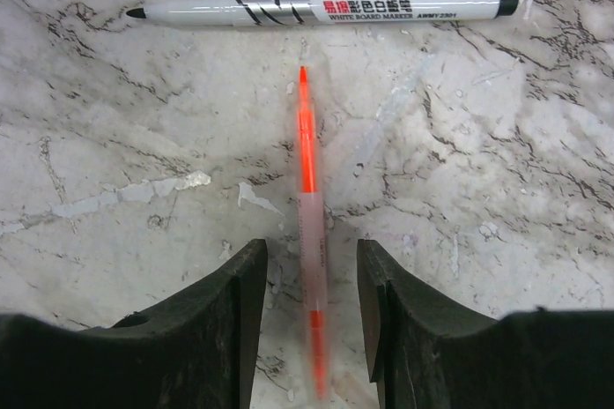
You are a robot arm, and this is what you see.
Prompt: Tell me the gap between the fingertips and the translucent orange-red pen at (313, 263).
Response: ~0.9 cm

